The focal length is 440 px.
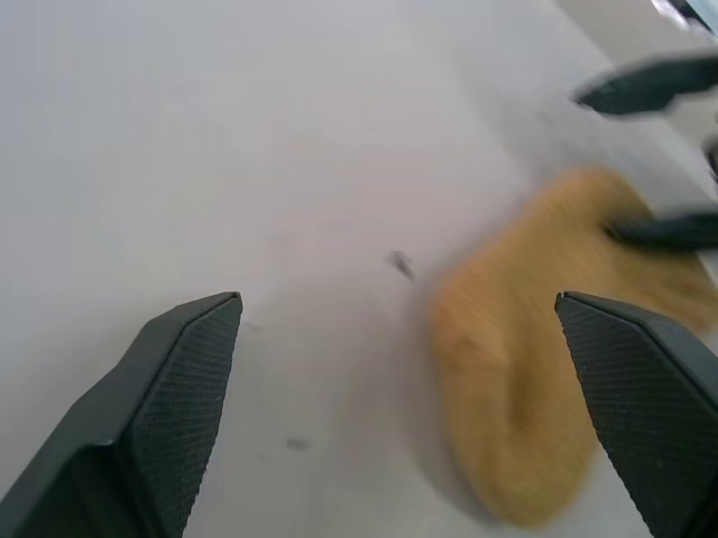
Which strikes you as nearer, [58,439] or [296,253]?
[58,439]

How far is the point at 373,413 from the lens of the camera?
11.2 cm

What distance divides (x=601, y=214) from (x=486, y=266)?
0.294 feet

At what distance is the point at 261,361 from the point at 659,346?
0.08m

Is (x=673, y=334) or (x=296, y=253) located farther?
(x=296, y=253)

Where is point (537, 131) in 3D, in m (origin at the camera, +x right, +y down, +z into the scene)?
(0.091, -0.071, 0.223)

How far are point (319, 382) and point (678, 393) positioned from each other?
0.240ft

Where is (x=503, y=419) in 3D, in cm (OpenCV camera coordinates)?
(3.7, 3.8, 11.3)

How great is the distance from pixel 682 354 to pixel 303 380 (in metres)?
0.08

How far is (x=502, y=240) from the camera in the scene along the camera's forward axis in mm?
145

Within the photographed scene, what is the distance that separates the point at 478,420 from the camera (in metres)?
0.11

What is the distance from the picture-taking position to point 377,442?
10.9 cm

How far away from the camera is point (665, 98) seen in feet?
0.69

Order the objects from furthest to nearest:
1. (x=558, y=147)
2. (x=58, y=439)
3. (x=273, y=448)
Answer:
(x=558, y=147)
(x=273, y=448)
(x=58, y=439)

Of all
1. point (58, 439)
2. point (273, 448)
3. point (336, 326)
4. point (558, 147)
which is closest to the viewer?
point (58, 439)

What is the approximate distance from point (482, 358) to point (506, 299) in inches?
0.84

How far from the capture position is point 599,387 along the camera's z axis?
0.273 ft

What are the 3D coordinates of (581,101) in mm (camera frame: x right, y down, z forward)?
(112, -86, 220)

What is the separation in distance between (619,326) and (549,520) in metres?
0.06

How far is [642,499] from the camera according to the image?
0.07 m

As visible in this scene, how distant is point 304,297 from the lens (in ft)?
0.39

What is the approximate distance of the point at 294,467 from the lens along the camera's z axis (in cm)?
9.5

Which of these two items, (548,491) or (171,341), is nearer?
(171,341)
